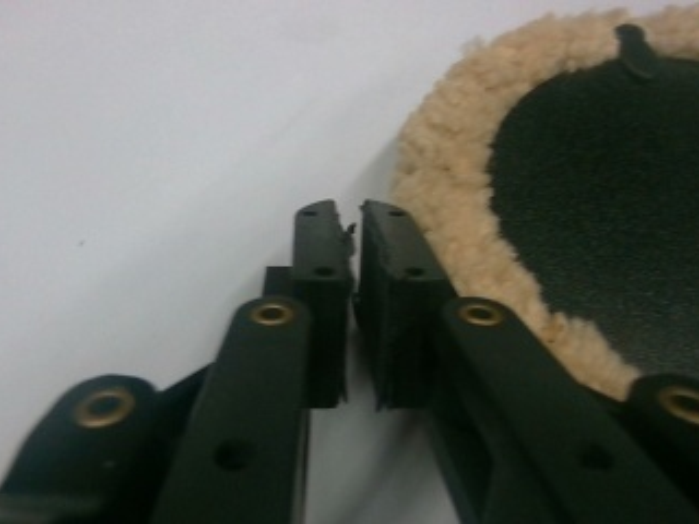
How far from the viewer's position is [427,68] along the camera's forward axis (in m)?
0.170

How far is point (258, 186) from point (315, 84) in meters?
0.049

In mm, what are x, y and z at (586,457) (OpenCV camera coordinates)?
(26, 22, 54)

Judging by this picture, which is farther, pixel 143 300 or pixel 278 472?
pixel 143 300

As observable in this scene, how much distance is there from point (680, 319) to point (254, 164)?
11.4 cm

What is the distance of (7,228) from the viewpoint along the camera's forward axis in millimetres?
131

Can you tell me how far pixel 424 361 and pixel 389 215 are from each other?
3.3cm

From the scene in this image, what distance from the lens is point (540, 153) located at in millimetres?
113

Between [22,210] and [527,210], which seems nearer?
[527,210]

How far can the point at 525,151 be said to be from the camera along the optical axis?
10.8 cm

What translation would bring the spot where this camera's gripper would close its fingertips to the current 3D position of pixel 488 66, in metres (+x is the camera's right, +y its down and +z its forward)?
(0.036, -0.043, 0.010)

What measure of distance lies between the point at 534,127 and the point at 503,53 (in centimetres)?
2.1

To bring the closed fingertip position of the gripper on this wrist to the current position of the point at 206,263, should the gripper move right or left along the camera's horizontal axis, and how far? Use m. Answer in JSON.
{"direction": "left", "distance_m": 0.037}

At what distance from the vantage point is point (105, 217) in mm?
134

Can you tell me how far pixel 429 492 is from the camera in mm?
98

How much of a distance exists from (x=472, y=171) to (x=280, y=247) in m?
0.054

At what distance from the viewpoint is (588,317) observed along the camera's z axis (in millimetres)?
88

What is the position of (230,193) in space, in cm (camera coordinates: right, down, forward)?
(-3.6, -2.0, 13.9)

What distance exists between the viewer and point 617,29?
13.0 centimetres

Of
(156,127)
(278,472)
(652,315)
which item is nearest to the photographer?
(278,472)

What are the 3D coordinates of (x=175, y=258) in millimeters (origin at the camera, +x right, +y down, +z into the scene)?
(-48, -1, 127)

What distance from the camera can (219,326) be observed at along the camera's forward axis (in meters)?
0.117

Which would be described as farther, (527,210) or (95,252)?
(95,252)

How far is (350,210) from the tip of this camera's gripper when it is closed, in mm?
24

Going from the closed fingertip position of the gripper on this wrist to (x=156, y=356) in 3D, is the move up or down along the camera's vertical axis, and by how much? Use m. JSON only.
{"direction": "down", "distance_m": 0.028}

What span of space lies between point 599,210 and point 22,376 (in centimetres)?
14.0

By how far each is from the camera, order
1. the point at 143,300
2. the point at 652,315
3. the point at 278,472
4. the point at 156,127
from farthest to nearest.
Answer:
the point at 156,127 → the point at 143,300 → the point at 652,315 → the point at 278,472
